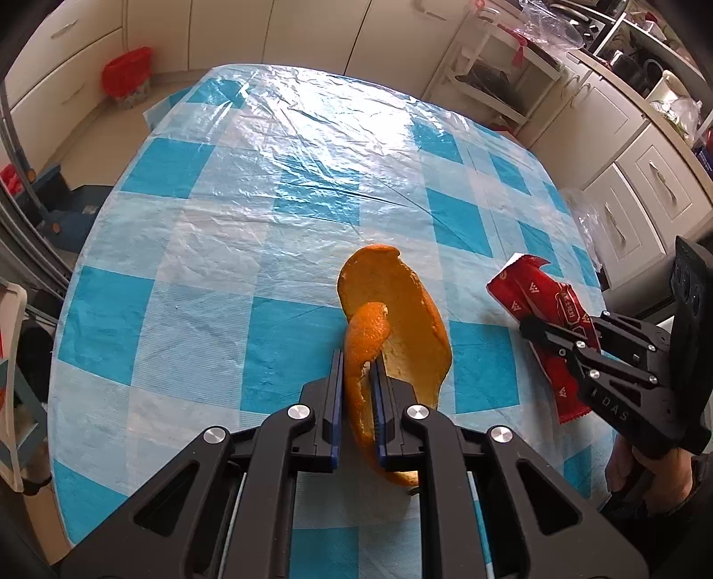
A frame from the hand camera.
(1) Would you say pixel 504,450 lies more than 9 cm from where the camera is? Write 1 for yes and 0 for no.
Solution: 0
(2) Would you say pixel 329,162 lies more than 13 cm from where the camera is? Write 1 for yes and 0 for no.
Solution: 1
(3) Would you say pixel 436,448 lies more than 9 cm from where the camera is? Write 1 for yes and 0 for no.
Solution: 0
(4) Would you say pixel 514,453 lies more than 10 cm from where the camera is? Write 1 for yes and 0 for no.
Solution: 0
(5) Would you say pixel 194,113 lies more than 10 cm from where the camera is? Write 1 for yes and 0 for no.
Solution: 1
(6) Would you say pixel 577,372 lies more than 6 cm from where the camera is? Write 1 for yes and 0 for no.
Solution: 1
